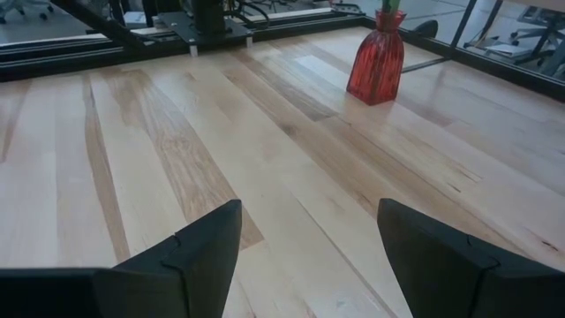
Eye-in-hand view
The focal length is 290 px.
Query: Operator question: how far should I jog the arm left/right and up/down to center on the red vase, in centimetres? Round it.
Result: 11 centimeters to the right / 4 centimeters up.
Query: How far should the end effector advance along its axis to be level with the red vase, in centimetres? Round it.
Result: About 29 centimeters.
